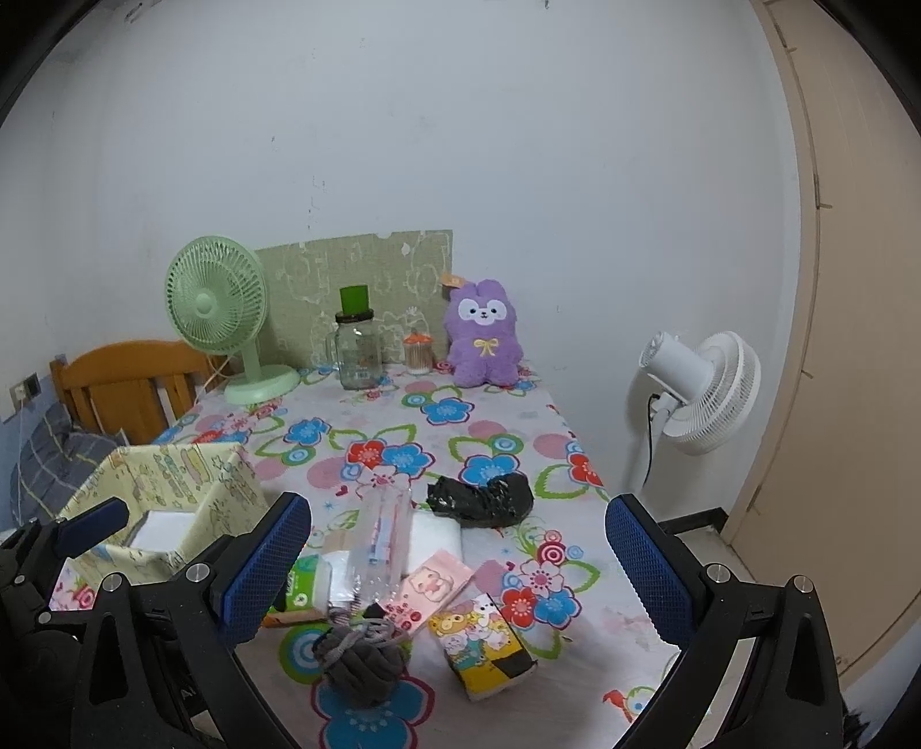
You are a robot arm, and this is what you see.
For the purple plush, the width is 12.8 cm.
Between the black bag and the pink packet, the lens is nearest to the pink packet.
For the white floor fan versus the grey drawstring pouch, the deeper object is the white floor fan.
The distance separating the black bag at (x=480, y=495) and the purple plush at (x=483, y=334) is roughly 36.9 cm.
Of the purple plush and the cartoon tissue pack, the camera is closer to the cartoon tissue pack.
